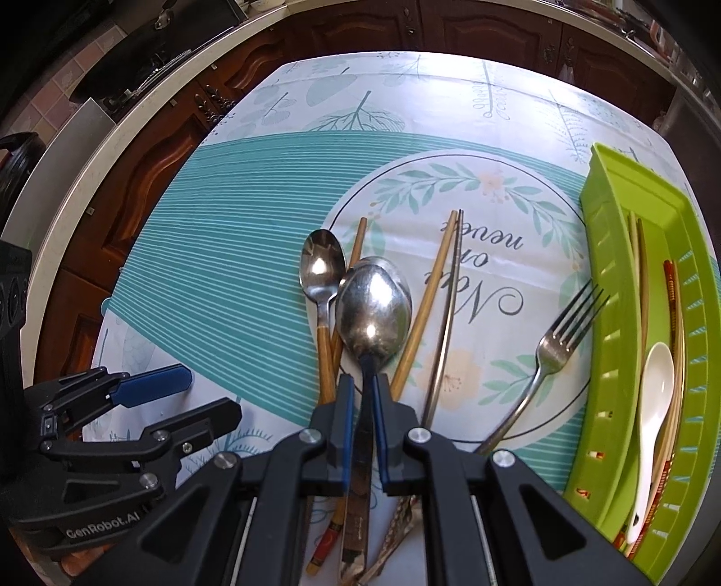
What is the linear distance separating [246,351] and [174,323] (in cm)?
8.0

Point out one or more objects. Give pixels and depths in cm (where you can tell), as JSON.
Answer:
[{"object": "green tray", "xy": [604, 253]}, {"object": "fork", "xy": [554, 347], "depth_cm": 12.3}, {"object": "small wooden-handled spoon", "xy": [322, 266], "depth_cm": 15.5}, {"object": "large steel spoon", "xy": [374, 311], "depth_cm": 13.2}, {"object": "white spoon", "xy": [654, 383]}]

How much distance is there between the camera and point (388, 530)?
112mm

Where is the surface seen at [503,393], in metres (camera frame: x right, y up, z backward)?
(0.073, -0.043, -0.125)

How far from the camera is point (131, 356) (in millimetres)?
184

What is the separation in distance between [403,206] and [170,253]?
212mm

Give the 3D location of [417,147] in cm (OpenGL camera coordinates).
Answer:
(4.5, 12.9, -18.7)

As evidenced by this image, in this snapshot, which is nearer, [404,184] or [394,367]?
[394,367]

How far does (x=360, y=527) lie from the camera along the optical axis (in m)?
0.107

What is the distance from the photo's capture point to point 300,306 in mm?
163

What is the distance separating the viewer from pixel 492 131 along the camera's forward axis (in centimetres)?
18.2

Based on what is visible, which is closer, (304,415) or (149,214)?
(304,415)

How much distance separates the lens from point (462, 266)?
0.494 ft

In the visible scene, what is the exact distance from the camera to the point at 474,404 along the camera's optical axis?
0.415ft

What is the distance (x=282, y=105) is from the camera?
25.6cm

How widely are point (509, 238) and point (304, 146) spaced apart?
18.8cm

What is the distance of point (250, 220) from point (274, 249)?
42 millimetres

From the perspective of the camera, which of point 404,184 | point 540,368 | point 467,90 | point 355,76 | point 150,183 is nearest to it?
point 540,368
